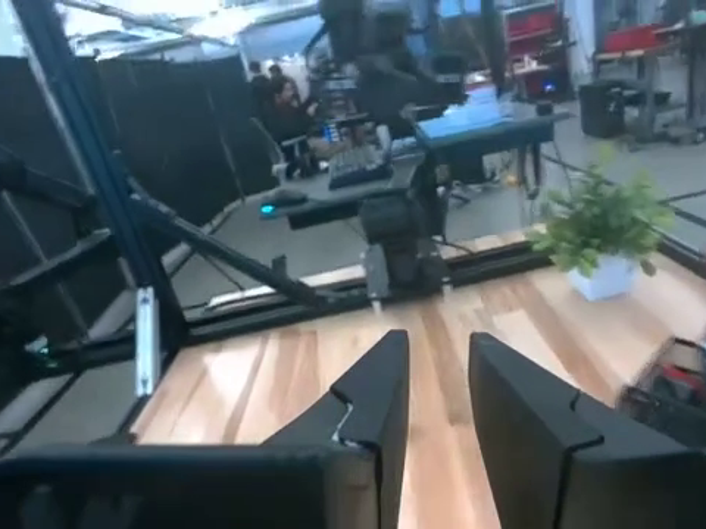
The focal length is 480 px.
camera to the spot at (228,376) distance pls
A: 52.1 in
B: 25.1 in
B
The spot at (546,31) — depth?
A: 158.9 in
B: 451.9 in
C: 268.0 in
A
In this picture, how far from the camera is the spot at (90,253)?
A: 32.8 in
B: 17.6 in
A
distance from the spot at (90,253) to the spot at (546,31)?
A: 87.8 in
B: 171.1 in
B
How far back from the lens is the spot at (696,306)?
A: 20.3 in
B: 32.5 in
A
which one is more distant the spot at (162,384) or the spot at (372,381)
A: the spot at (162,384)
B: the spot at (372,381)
A
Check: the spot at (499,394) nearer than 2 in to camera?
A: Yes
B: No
B
